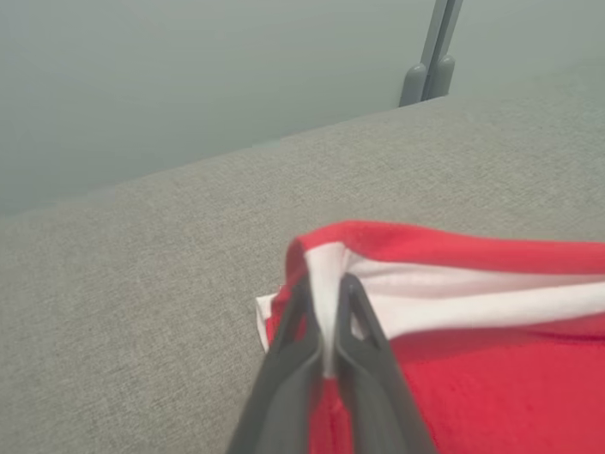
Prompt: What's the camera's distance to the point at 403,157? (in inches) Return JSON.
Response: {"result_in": 11.5}

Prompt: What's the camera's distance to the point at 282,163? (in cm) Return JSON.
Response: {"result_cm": 28.2}

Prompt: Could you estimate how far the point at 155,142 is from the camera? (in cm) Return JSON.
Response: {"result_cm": 51.7}

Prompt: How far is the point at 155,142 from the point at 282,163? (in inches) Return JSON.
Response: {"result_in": 11.5}

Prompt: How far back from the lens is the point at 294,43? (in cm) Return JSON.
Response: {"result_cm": 52.6}

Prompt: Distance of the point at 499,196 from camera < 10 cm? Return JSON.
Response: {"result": false}

